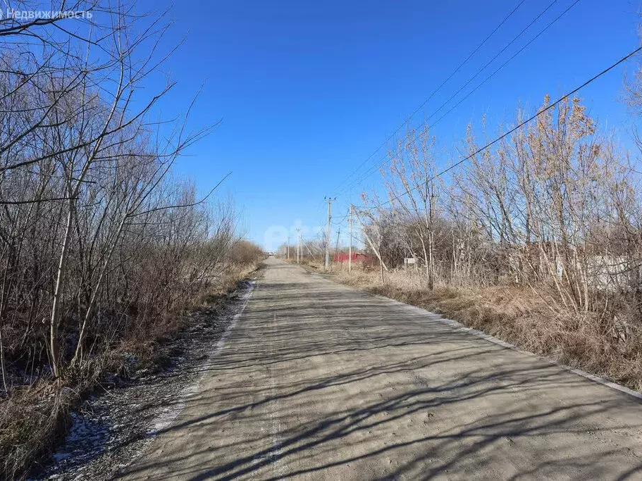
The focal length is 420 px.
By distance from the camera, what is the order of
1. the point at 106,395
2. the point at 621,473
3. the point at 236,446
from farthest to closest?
the point at 106,395 > the point at 236,446 > the point at 621,473

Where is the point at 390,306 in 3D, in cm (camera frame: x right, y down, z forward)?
(231, 220, 1391)

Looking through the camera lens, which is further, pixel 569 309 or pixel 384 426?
pixel 569 309

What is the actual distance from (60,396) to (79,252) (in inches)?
106

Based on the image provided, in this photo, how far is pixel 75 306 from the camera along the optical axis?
6876 millimetres

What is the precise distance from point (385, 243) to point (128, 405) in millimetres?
27026

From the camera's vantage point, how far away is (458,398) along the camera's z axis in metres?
4.74

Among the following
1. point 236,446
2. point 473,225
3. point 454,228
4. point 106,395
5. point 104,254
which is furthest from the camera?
point 454,228

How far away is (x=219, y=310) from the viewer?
45.3 feet

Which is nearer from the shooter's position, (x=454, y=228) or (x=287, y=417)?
(x=287, y=417)

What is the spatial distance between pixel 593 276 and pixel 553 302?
0.83 metres

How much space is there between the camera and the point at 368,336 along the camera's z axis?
8.53m

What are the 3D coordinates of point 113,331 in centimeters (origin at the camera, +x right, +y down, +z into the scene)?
(-349, 153, 710)

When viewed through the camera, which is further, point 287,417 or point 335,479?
point 287,417

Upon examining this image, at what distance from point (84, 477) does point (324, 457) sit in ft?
6.25

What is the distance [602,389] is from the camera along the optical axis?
16.5 ft

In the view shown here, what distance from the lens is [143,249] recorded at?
9.18 m

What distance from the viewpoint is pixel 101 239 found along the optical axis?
6.70 m

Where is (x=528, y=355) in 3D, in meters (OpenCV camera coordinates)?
(3.34, 1.86, 6.74)

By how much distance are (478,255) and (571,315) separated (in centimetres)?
859

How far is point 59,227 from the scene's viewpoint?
6.23 meters

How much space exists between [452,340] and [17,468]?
6824 mm

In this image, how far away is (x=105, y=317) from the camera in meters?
7.87
